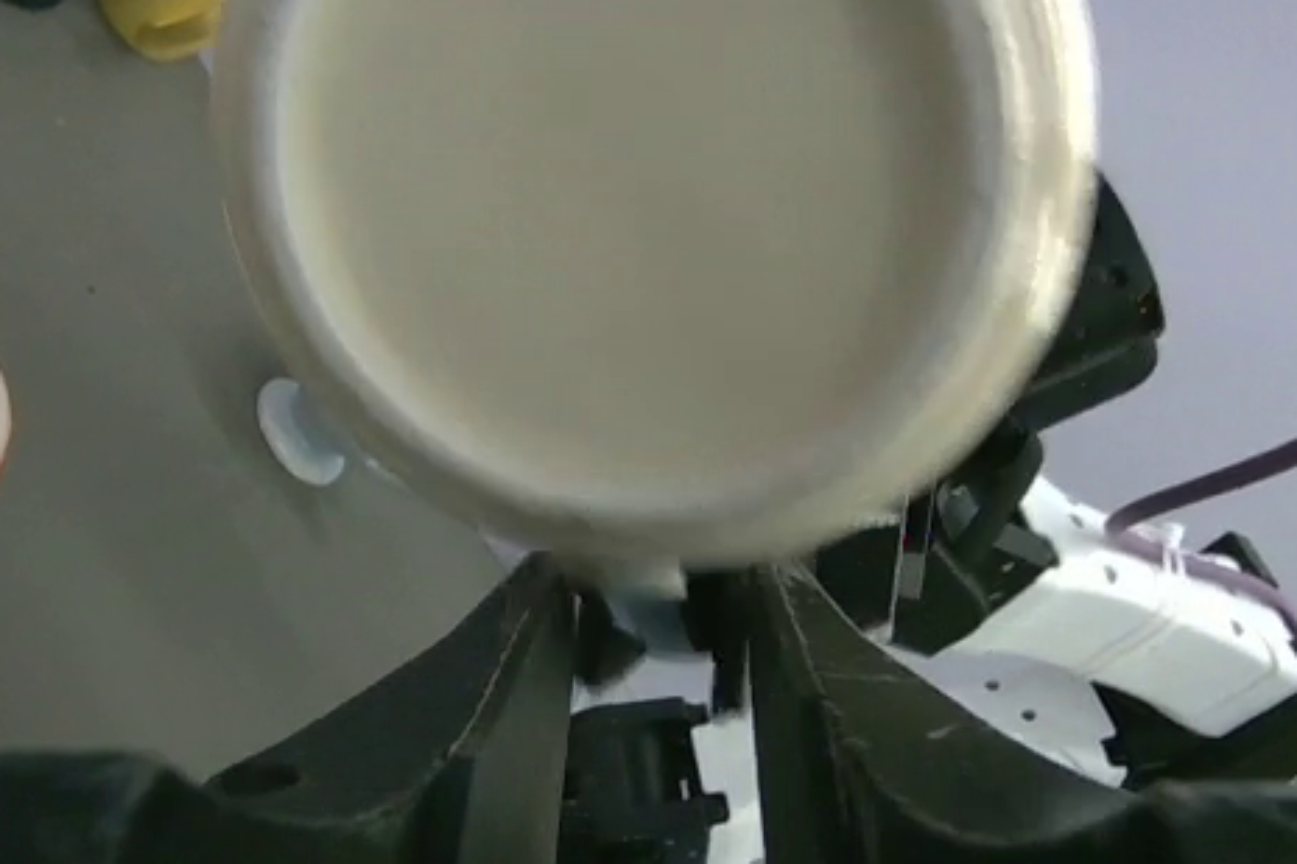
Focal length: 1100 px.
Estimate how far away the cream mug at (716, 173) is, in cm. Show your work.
Actual size ≈ 8.2 cm
Endpoints: (227, 173), (1091, 173)
Size in pixels = 1091 − 227 = 864 px
Distance from the camera = focal length × actual size / size in pixels = 1100 × 8.2 / 864 = 10.4 cm
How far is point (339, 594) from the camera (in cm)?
57.9
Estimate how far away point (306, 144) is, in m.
0.10
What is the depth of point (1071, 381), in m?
0.30
